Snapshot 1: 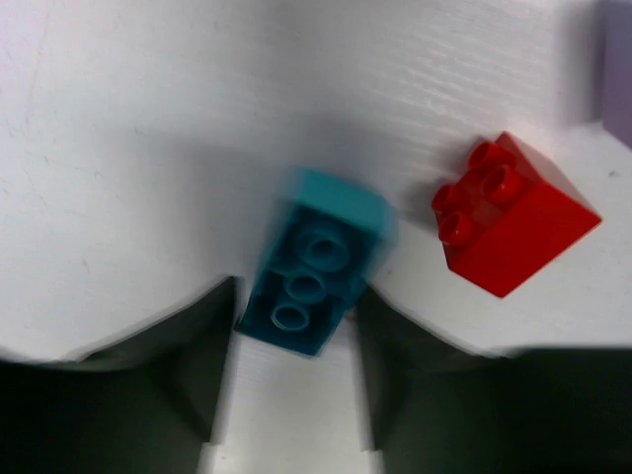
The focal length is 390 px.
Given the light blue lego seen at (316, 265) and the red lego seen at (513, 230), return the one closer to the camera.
The red lego.
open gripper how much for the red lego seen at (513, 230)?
About 1.3 inches.
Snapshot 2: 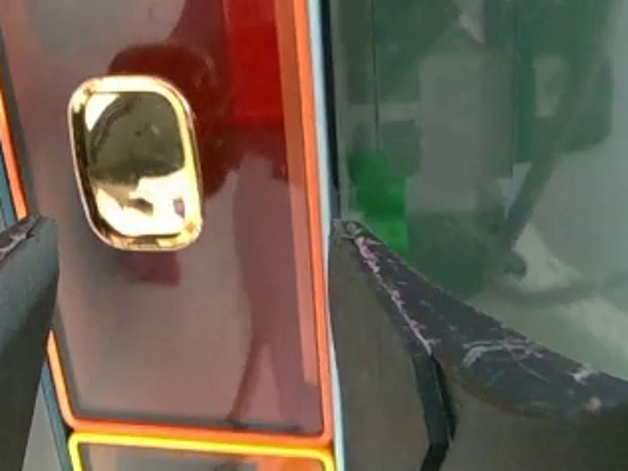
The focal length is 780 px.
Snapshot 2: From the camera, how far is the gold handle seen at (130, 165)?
About 6.5 inches.
